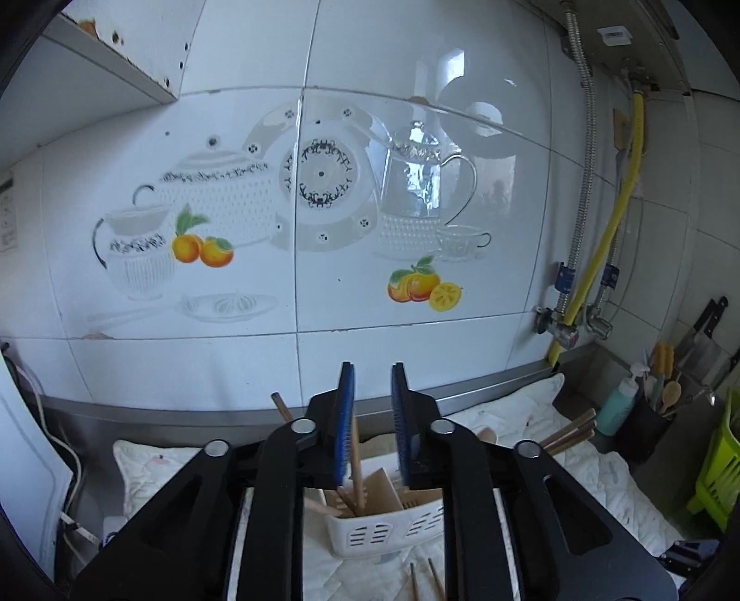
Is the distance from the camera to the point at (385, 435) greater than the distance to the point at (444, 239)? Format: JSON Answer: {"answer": true}
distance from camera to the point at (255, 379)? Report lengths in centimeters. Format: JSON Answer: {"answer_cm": 30.9}
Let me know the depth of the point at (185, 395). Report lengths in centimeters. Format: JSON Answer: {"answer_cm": 28.8}
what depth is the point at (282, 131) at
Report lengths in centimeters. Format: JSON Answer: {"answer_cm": 22.0}
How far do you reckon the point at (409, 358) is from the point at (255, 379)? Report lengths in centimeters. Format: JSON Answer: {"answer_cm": 19.6}
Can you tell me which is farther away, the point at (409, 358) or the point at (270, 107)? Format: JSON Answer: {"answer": "point at (409, 358)"}
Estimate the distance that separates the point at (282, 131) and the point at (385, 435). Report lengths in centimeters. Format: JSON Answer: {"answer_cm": 38.8}
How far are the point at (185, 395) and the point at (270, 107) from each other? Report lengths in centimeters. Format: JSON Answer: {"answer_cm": 34.0}
